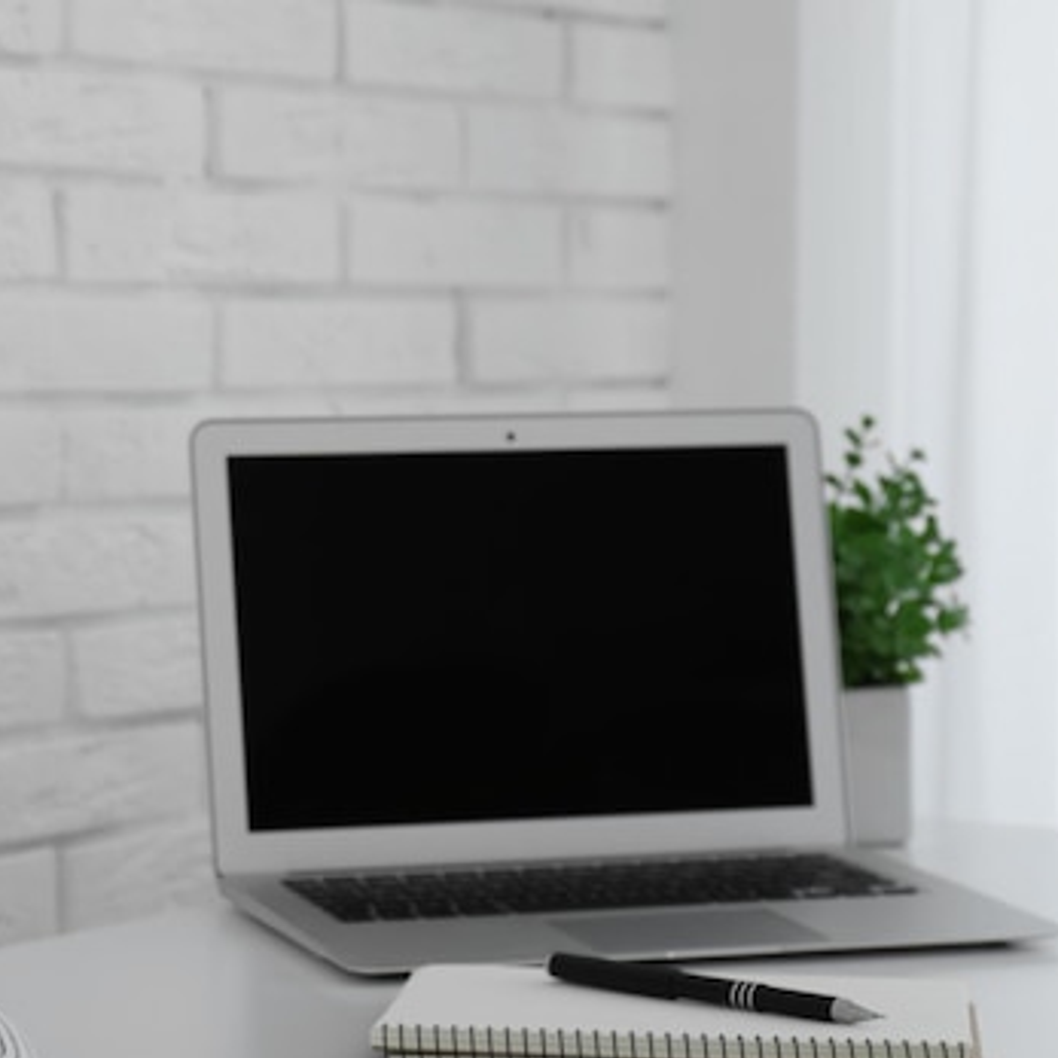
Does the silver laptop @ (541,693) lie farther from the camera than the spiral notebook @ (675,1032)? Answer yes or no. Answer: Yes.
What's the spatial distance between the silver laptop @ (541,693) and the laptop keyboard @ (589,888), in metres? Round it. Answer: About 0.11 metres, straight-line.
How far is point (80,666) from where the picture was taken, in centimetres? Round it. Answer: 211 centimetres, roughly.
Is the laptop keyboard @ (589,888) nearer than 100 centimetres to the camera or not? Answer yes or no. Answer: No.
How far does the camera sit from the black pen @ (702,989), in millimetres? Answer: Approximately 1649 millimetres.
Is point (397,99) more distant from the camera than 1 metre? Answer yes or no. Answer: Yes.
